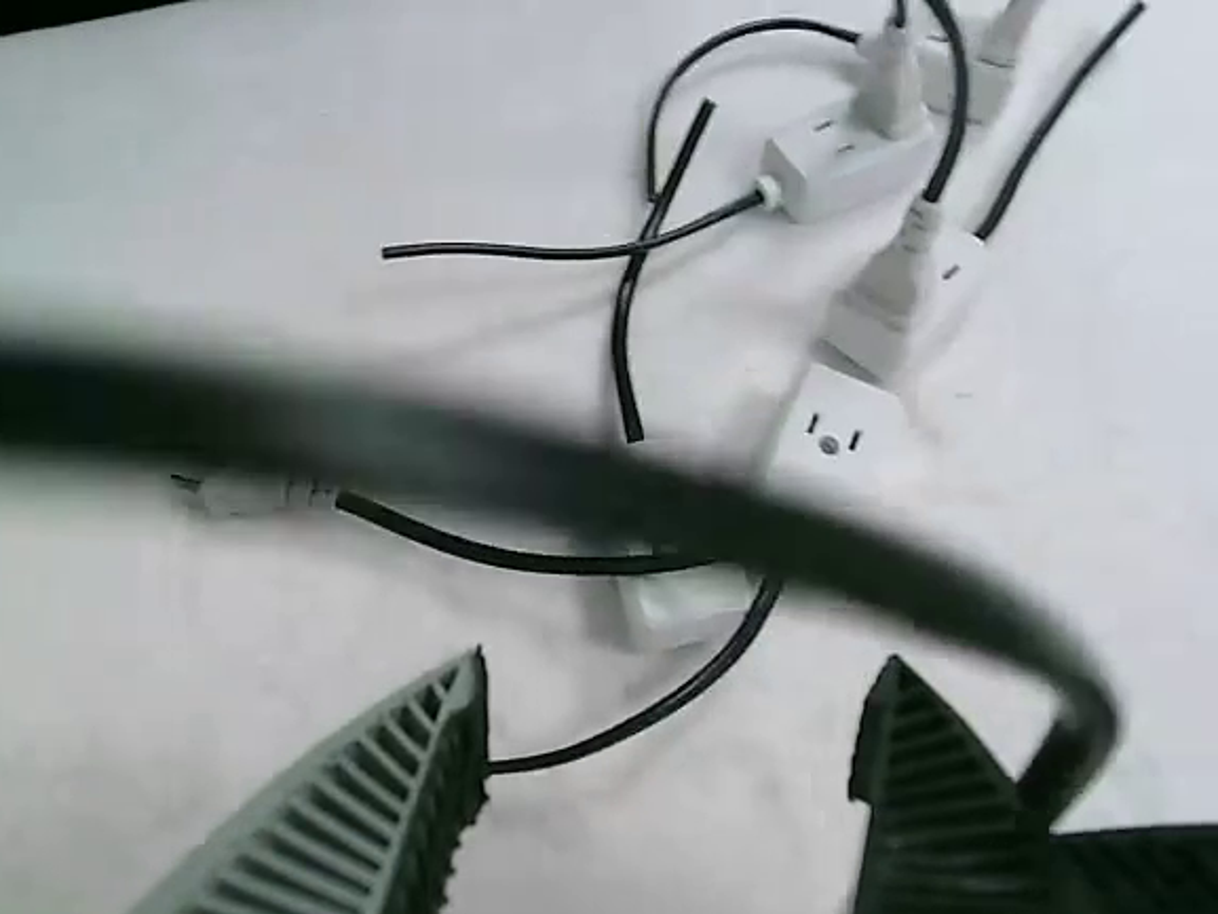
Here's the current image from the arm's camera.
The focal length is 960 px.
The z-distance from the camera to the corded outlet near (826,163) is 27.6 cm.
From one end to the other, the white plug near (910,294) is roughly 4.6 cm.
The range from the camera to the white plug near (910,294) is 25.1 cm.
